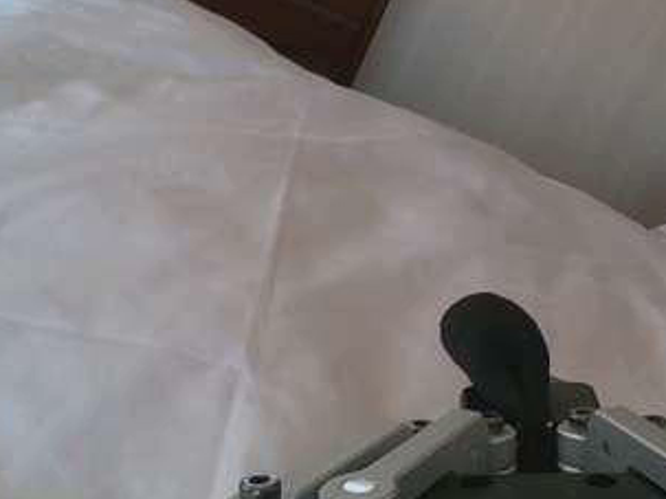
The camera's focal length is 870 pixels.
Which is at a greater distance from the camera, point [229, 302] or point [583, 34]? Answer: Point [583, 34].
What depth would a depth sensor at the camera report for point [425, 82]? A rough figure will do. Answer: About 11 ft.
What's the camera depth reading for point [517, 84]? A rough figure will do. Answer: About 11 ft.
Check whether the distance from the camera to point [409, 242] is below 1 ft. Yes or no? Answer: No.
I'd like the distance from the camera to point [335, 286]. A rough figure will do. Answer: About 2 ft.
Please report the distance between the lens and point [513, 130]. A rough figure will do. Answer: About 11 ft.
